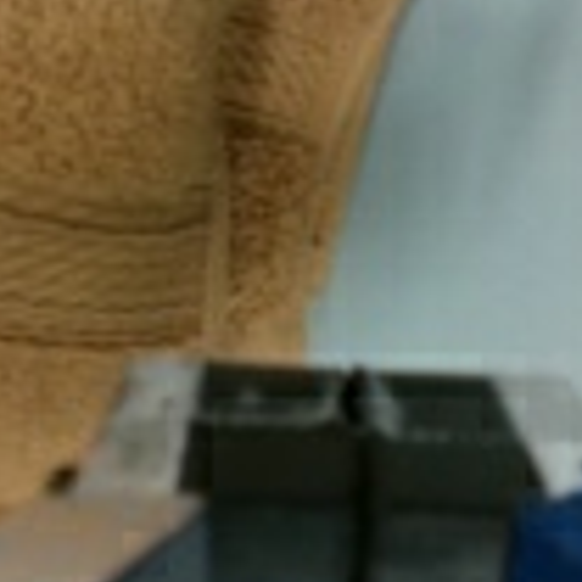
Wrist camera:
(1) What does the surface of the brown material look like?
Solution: It is covered in mottled darker flecks, with a band of lines running across part of it.
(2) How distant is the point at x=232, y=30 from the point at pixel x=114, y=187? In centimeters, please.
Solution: 4.7
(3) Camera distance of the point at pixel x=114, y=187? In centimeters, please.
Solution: 14.4
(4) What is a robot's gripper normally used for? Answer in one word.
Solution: Grasping
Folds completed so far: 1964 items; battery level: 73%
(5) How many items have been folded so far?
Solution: So far, 1964 items have been folded.
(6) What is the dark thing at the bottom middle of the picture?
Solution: It looks like the gripper's pair of black fingers or jaws, side by side.
